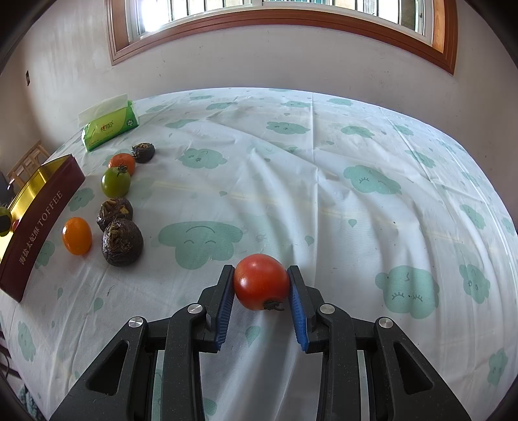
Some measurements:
1. How wide must the gripper open to fit around the small red tomato at (261, 282) (millimetres)? Return JSON.
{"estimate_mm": 30}
2. Work out how far the green tomato at (116, 181) is from the camera's viewpoint. In millimetres, please. Return JSON.
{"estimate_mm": 167}
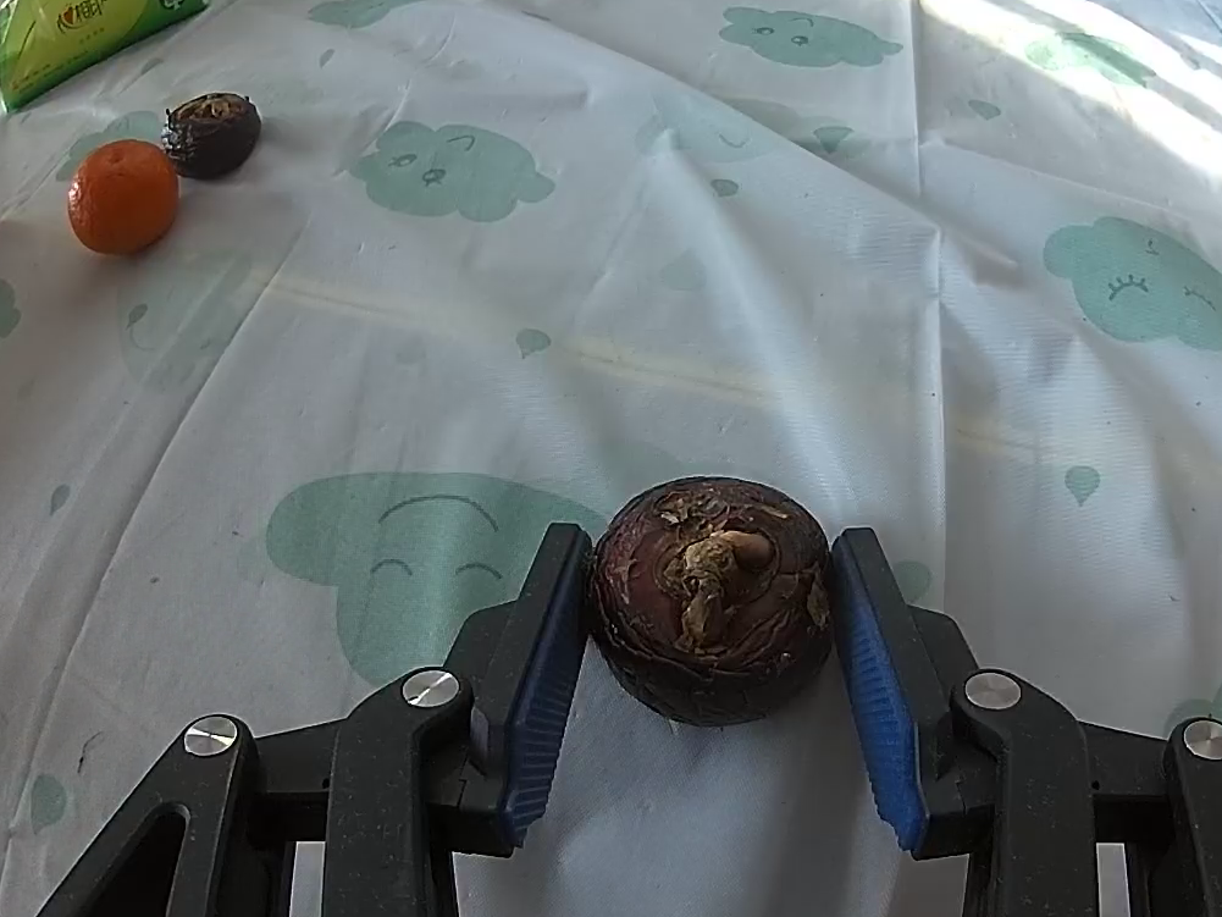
3. How wide must the gripper open to fit around the dark brown wrinkled fruit at (706, 580) (millimetres)? Return JSON.
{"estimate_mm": 35}
4. Work out how far the cloth is from the camera's viewpoint. In millimetres, please. Return JSON.
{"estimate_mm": 155}
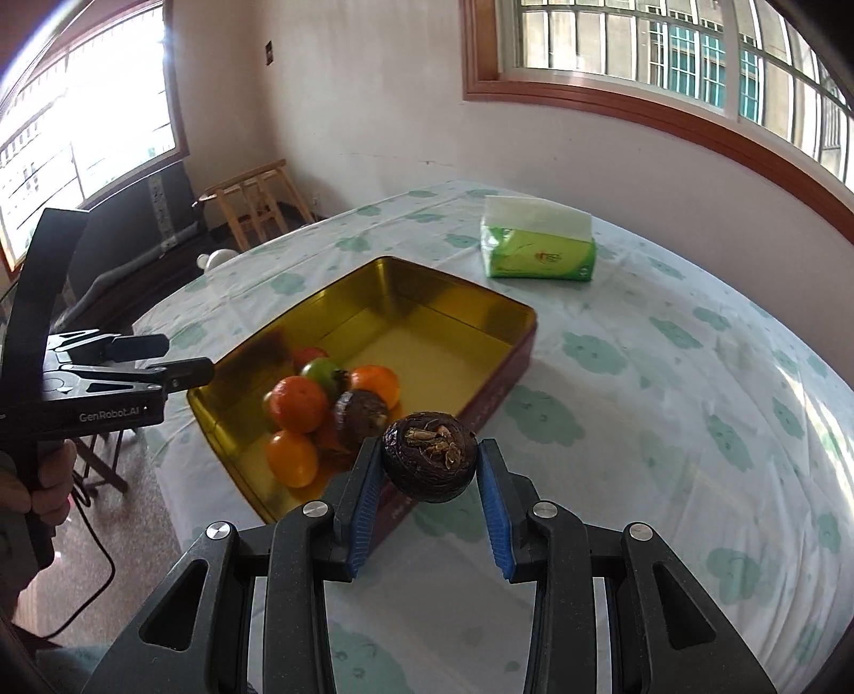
5. Work out how far the dark brown wrinkled fruit at (428, 451) is from the camera's viewpoint. In millimetres, please. Return JSON.
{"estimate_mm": 108}
